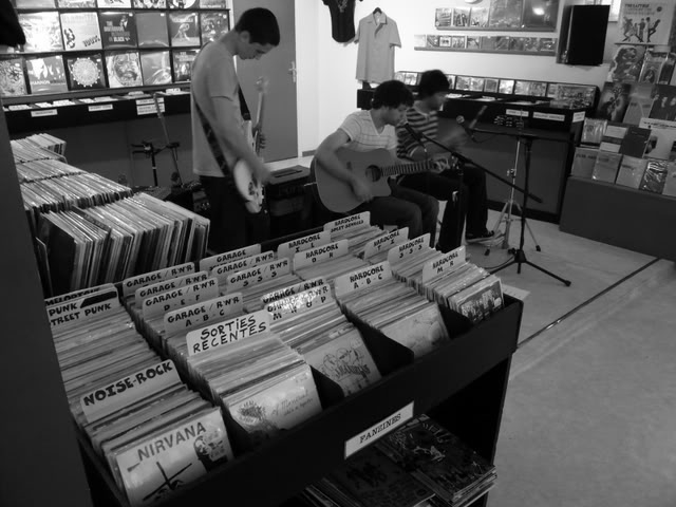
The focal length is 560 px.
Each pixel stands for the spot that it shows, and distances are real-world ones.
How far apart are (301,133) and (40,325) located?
7.34m

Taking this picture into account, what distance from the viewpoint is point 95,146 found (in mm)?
5441

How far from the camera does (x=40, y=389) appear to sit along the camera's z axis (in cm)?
59

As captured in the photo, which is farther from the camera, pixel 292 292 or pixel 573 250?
pixel 573 250

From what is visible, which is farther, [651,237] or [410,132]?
[651,237]

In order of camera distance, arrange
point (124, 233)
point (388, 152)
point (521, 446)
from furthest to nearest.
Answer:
1. point (388, 152)
2. point (521, 446)
3. point (124, 233)

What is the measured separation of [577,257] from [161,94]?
13.4 ft

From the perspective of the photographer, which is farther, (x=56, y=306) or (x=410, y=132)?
(x=410, y=132)

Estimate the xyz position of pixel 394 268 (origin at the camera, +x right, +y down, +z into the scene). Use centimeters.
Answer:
(14, 4, 136)

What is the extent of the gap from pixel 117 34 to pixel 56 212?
4.61m

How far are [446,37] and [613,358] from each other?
4.23m

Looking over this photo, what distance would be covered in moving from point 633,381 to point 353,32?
5701mm

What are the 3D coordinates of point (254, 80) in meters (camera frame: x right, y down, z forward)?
(-1.04, -2.13, 6.89)

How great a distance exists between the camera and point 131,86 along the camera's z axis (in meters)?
5.57

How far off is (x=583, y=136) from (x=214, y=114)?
3289mm

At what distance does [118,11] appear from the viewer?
535 centimetres

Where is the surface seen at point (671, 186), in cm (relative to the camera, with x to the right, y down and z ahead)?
(240, -48, 402)

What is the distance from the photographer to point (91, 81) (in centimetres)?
535

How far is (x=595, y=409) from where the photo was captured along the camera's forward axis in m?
2.46

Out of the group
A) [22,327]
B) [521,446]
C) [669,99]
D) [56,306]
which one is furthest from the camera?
[669,99]

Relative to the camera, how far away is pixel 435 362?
112 cm

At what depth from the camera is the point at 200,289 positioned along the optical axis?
3.85ft

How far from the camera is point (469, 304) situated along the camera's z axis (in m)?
1.26
